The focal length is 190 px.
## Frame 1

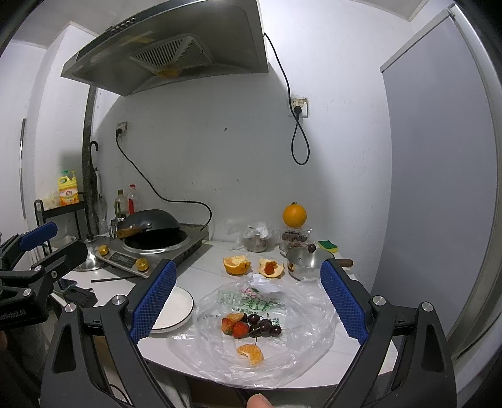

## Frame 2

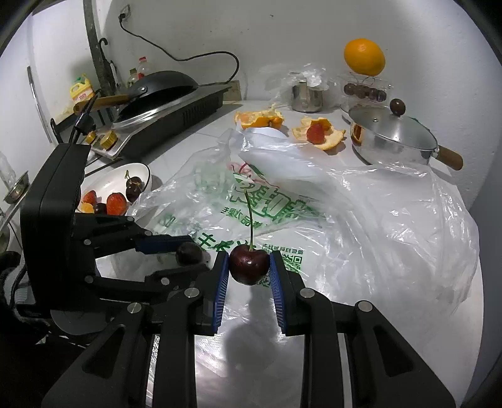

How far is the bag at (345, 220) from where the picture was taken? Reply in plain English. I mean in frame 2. Along the camera's viewing axis, the bag at (345, 220) is 0.161 m out.
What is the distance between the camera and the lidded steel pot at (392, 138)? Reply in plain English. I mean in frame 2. The lidded steel pot at (392, 138) is at a depth of 0.211 m.
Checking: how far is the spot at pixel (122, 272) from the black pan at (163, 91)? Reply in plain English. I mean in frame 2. The actual distance between the spot at pixel (122, 272) and the black pan at (163, 91) is close to 0.497 m.
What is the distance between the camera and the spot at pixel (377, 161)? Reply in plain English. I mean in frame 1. The spot at pixel (377, 161) lies at roughly 0.757 m from the camera.
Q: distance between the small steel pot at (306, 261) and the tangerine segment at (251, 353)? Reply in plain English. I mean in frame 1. Measured point to point, the small steel pot at (306, 261) and the tangerine segment at (251, 353) are 0.361 m apart.
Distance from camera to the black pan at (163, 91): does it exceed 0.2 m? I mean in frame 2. yes
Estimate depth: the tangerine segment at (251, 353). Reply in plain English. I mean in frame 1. The distance between the lens and the tangerine segment at (251, 353) is 0.287 m.
